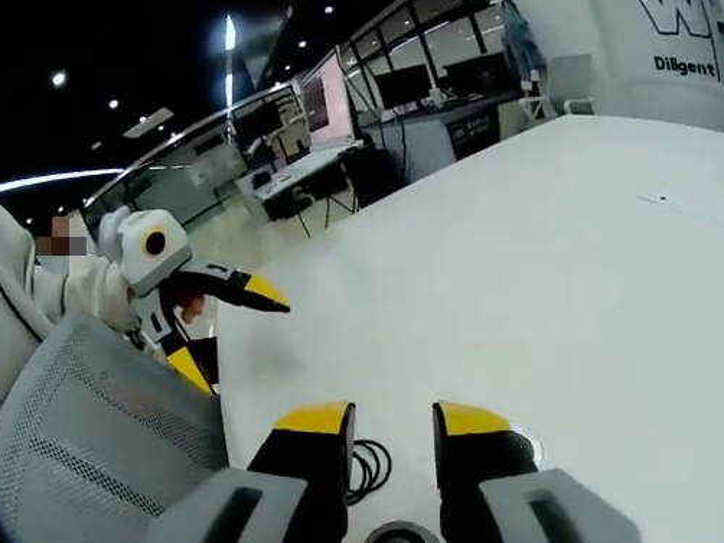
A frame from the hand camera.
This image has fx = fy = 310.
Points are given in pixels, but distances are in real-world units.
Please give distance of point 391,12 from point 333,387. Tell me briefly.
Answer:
Approximately 16.2 ft.
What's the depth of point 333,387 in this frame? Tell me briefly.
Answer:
Depth: 0.8 ft.
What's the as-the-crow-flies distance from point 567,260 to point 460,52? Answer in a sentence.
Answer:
It comes to 13.3 ft.
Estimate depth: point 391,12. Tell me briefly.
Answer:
Around 10.7 ft.
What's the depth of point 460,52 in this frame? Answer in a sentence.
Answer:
It's 9.9 ft away.
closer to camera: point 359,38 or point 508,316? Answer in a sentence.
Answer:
Point 508,316 is nearer.
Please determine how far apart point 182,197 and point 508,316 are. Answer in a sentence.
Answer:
That's roughly 18.4 ft.
